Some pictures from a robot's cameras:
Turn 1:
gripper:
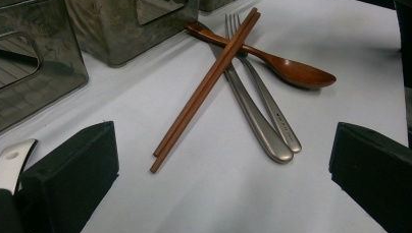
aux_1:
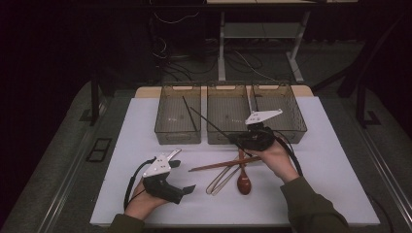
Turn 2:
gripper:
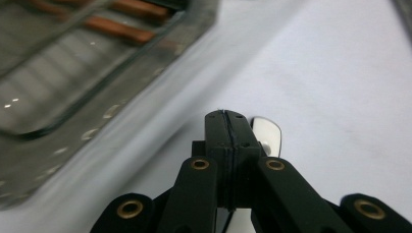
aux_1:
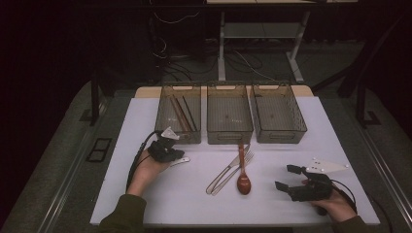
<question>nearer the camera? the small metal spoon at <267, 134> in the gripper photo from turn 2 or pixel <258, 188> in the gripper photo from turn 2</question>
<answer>pixel <258, 188> in the gripper photo from turn 2</answer>
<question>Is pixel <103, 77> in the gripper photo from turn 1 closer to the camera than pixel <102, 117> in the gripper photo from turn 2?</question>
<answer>nope</answer>
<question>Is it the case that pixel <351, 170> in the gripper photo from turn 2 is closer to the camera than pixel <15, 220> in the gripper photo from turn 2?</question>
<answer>nope</answer>
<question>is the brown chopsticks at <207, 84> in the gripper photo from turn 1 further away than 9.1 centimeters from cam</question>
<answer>yep</answer>
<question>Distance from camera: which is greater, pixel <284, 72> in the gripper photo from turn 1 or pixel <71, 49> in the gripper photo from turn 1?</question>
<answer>pixel <284, 72> in the gripper photo from turn 1</answer>
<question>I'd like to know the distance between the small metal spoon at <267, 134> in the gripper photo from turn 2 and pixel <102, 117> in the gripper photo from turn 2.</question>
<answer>roughly 8.4 centimeters</answer>
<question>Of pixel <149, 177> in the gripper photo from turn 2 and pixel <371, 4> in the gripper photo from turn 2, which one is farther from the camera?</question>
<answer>pixel <371, 4> in the gripper photo from turn 2</answer>
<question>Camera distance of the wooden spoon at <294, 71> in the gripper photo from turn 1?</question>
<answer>roughly 22.8 centimeters</answer>
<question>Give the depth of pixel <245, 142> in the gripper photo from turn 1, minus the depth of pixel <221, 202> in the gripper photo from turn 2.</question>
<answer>9.8 centimeters</answer>
